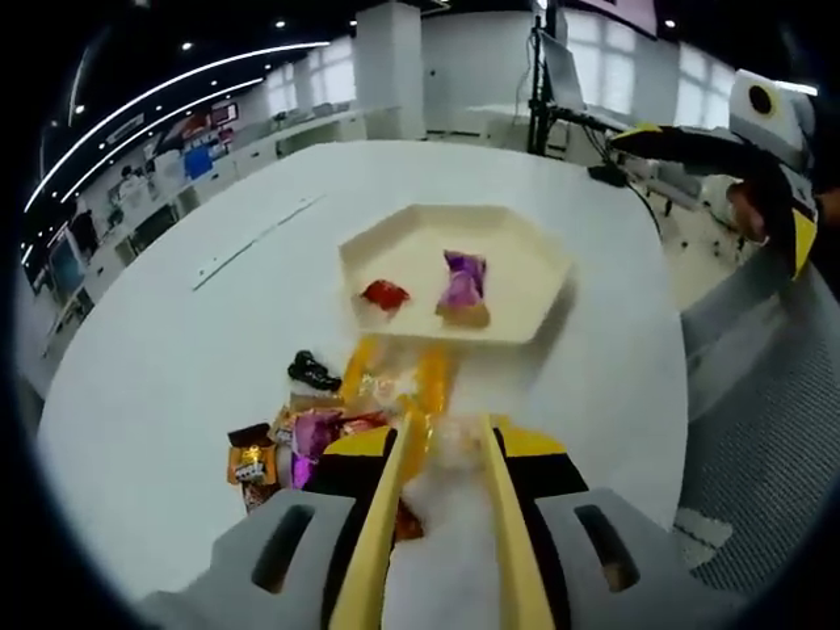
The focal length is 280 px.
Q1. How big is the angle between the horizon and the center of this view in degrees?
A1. 46°

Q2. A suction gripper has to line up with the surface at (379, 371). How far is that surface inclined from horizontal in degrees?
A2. 6°

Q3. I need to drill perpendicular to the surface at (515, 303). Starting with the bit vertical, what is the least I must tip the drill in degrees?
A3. 1°

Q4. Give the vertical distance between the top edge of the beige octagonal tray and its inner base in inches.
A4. 1.1 inches

